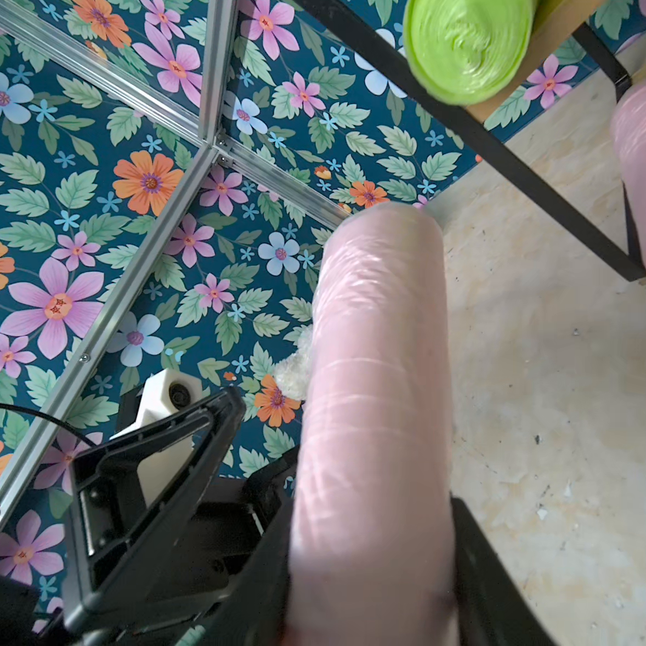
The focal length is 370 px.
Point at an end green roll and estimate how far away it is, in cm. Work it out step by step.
Pixel: (469, 27)
Opposite edges: (405, 46), (527, 46)
Span in pixels = 527 - 405 = 122 px
Real span ≈ 4.5 cm
Depth = focal length * real span / span in pixels = 370 * 4.5 / 122 = 13.6 cm
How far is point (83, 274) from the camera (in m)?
0.62
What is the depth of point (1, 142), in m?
0.59
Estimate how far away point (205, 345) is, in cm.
67.8
